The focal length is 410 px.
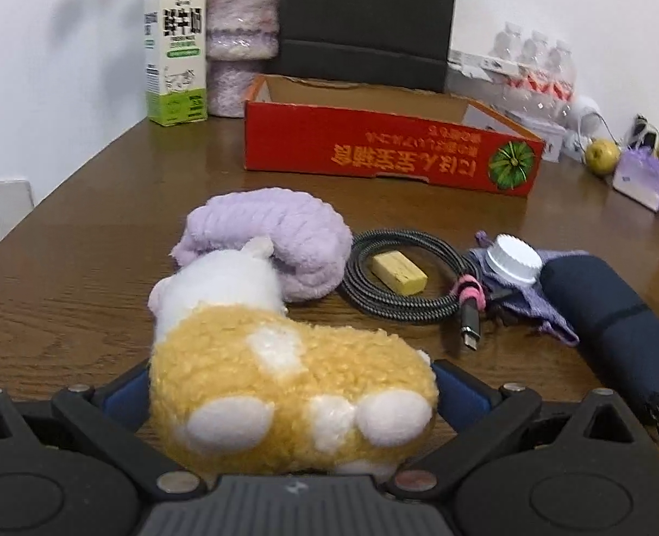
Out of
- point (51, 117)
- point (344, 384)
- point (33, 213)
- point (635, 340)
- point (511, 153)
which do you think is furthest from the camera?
point (51, 117)

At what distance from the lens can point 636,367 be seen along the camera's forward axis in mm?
172

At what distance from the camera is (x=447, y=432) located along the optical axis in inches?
6.33

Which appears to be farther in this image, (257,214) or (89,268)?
(89,268)

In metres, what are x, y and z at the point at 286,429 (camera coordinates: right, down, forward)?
(-0.010, 0.040, 0.094)

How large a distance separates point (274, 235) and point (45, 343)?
0.447ft

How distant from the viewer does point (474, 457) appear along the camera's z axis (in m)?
0.068

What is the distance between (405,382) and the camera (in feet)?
0.350

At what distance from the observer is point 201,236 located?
0.689 ft

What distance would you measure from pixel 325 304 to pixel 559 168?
56.3cm

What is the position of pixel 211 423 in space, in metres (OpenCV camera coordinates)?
(-0.028, 0.037, 0.088)

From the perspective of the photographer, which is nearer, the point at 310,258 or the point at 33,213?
the point at 310,258

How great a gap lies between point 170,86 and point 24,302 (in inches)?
15.95

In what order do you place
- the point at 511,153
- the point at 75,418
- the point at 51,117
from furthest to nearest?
1. the point at 51,117
2. the point at 511,153
3. the point at 75,418

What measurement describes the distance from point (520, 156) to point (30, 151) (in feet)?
2.910

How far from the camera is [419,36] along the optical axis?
1.704 feet

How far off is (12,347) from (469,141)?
1.368ft

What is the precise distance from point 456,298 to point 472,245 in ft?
0.347

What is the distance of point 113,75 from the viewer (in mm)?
607

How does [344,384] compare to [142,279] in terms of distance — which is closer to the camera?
[344,384]

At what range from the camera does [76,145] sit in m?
0.671

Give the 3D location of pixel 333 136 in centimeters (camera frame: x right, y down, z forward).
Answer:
(0.5, -12.4, 37.0)

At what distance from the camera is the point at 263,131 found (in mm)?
362
